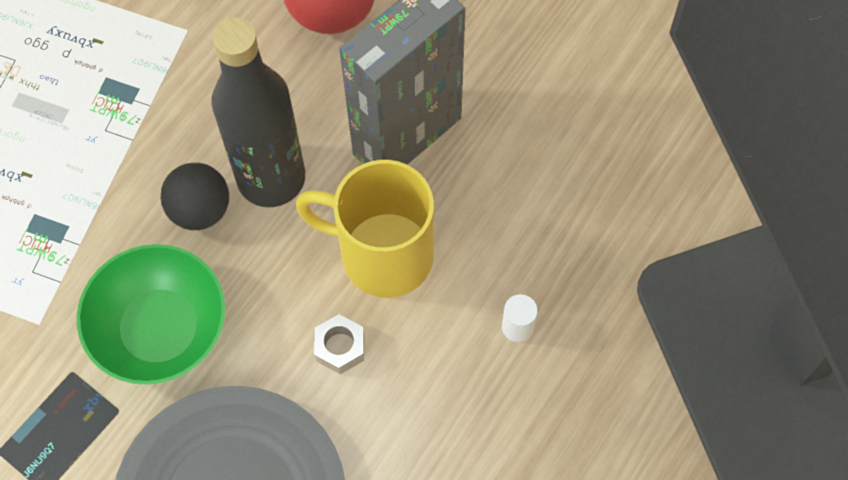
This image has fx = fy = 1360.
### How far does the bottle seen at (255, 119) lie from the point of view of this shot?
102.1 centimeters

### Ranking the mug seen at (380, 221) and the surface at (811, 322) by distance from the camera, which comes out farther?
the mug seen at (380, 221)

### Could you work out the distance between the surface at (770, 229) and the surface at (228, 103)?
41.3 centimeters

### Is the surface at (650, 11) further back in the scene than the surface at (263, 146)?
yes

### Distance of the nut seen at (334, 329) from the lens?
110.2 centimeters

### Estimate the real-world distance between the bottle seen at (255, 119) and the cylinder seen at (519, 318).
25.8 centimeters

